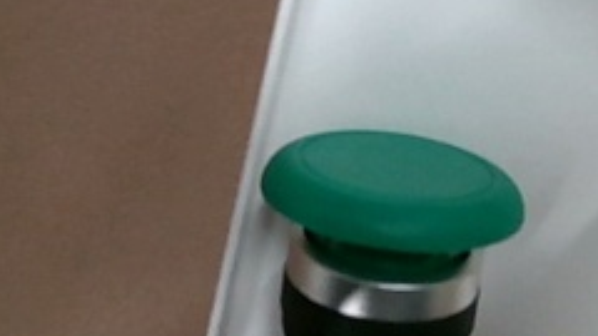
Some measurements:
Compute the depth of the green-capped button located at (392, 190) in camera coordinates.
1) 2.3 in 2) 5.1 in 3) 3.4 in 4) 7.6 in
2) 5.1 in

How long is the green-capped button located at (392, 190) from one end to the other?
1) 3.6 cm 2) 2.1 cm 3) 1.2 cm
1) 3.6 cm

